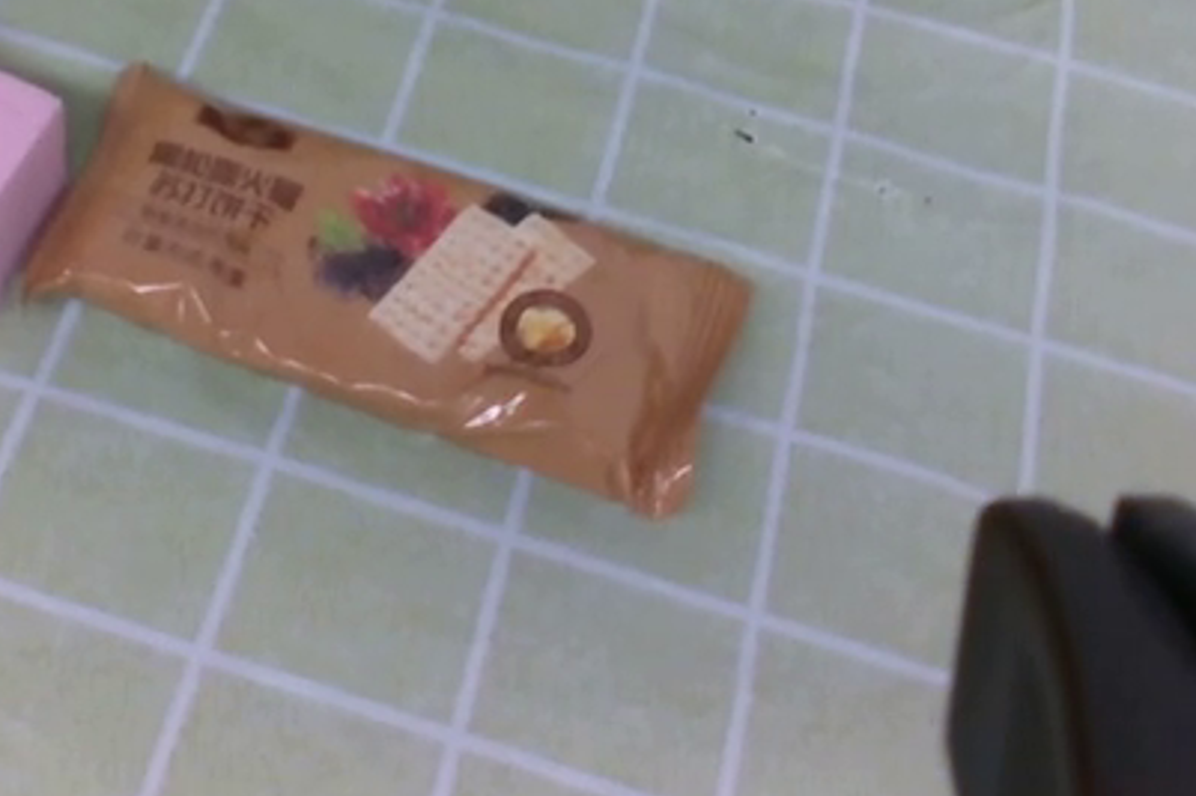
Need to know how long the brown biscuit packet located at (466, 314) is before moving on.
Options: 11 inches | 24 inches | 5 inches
5 inches
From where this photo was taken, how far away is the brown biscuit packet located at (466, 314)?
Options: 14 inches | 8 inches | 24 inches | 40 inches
14 inches
